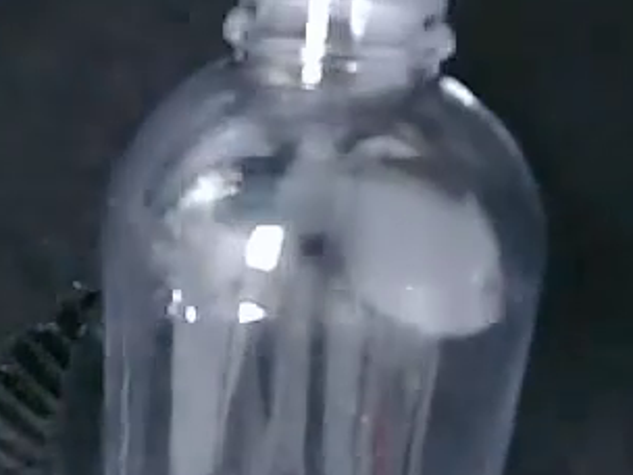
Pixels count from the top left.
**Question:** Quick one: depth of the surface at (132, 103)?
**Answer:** That's 10.9 cm.

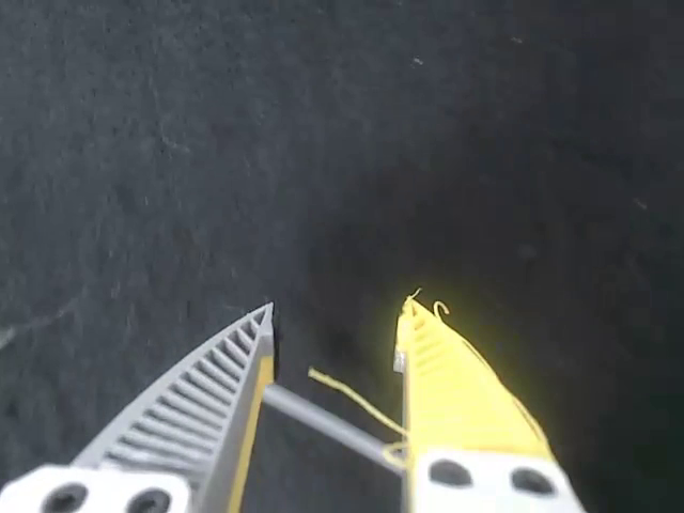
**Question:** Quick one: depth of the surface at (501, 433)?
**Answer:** That's 8.7 cm.

